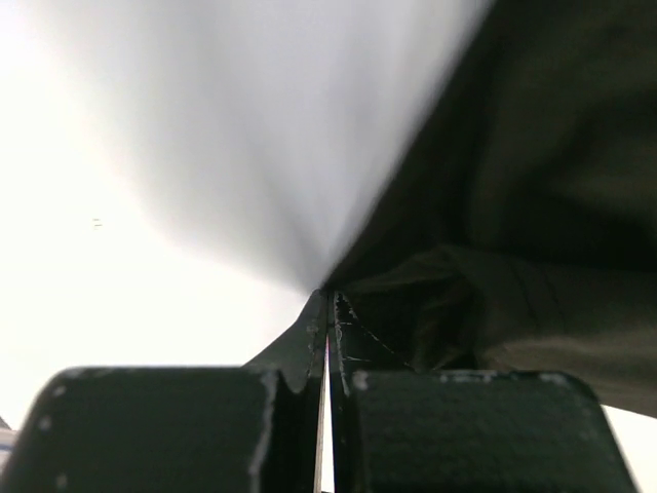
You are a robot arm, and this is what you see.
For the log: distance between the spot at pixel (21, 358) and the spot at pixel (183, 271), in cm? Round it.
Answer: 16 cm
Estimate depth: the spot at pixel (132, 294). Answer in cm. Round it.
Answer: 17 cm
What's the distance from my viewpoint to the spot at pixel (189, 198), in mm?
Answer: 124 mm
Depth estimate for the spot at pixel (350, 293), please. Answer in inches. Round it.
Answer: 6 in
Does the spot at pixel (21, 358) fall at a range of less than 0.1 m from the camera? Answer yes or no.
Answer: no
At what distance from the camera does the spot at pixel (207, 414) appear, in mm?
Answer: 32 mm
